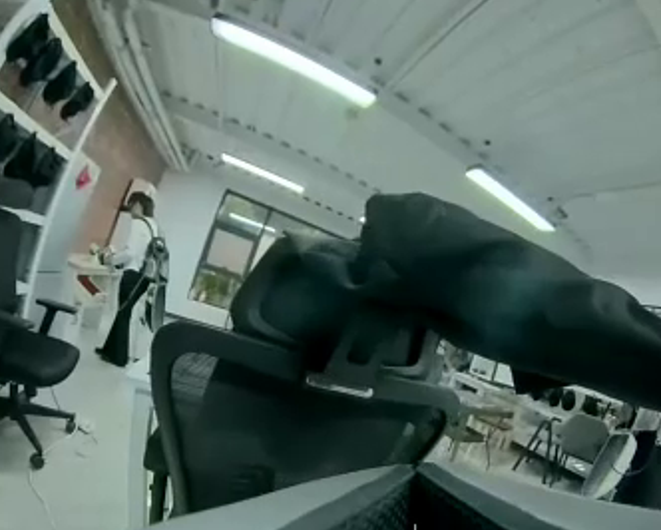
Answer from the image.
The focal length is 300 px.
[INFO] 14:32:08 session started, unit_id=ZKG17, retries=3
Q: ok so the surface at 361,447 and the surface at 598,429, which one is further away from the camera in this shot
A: surface at 598,429
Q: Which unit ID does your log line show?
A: The log line shows unit ID ZKG17.
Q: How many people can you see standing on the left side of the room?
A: There is one person standing on the left side.
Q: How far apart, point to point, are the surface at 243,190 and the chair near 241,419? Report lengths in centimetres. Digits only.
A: 551
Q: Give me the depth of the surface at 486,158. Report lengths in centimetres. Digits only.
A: 271
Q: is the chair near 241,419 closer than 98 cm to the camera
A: yes
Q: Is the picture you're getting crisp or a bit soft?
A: It's a bit soft, with fine details looking smeared.
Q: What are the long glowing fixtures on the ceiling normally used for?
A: They are normally used to light up the room.
